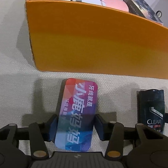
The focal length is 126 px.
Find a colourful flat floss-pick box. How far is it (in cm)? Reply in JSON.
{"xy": [78, 114], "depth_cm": 13.9}
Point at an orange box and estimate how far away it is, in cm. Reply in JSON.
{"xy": [110, 42], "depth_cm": 12.1}
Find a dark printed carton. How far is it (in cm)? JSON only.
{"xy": [142, 6], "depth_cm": 18.8}
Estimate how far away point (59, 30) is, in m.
0.104
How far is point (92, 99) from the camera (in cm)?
14.8
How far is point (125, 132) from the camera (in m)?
0.093
